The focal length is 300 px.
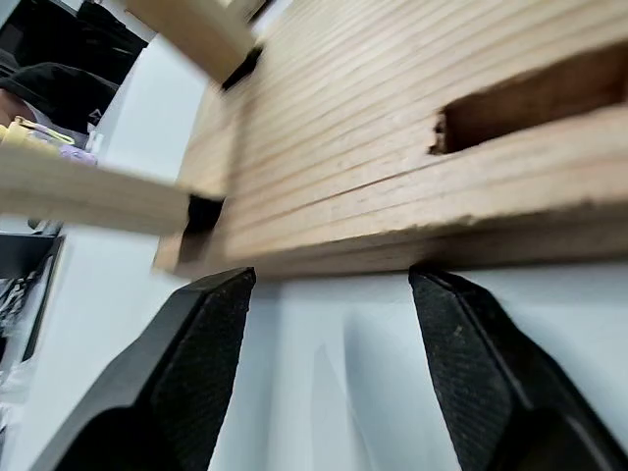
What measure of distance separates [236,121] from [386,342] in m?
0.131

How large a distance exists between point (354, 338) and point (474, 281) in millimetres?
42

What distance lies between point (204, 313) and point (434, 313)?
0.056 metres

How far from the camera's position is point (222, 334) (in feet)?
0.244

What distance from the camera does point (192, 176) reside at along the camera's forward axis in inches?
6.65

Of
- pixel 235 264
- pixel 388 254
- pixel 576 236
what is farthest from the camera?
pixel 235 264

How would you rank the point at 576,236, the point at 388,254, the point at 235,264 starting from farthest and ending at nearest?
the point at 235,264
the point at 388,254
the point at 576,236

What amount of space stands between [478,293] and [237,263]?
86mm

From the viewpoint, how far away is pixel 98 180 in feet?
0.319

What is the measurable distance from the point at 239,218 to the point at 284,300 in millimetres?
40

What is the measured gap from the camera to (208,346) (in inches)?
2.64

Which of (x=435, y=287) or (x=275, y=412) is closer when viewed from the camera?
(x=435, y=287)

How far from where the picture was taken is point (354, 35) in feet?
0.372

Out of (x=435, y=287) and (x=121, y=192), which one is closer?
(x=435, y=287)

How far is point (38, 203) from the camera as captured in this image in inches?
3.48

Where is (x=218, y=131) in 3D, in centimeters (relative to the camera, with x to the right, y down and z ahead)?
(-5.9, -6.9, 16.6)

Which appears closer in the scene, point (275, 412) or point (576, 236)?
point (576, 236)

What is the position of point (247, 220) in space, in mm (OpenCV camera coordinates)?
(-30, -14, 117)

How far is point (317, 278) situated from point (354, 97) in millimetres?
68

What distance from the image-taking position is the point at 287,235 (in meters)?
0.098

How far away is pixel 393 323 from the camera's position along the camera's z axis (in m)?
0.095

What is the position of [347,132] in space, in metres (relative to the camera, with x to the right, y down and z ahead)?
(0.008, -0.039, 0.096)

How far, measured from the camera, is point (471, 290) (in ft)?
0.230
